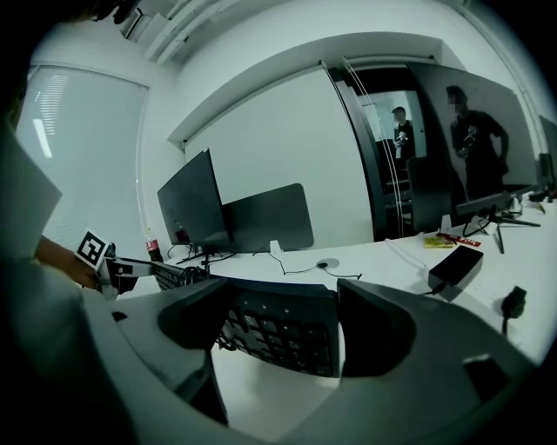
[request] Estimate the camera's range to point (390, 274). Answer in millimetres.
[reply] That's 225 mm.
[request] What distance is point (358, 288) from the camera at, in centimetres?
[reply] That's 7.3 cm.
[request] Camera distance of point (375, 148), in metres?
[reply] 0.575 m.
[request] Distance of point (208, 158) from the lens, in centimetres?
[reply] Looks like 42.0 cm.
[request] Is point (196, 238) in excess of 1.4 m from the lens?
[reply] no
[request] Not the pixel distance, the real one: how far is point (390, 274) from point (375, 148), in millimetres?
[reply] It's about 674 mm.
